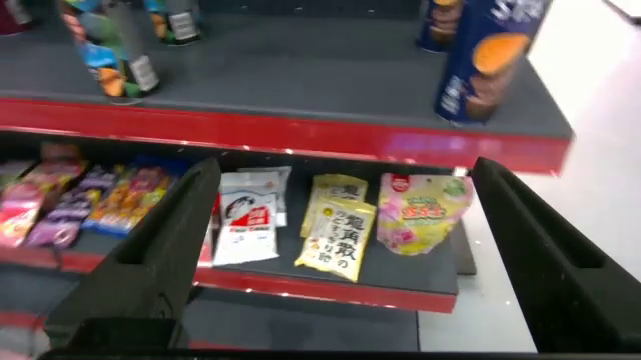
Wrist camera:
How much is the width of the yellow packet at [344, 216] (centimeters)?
12.0 centimeters
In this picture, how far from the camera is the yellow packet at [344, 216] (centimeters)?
76.4 centimeters
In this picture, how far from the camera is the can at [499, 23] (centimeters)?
27.6 centimeters
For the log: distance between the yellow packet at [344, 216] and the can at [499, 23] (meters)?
0.542 meters
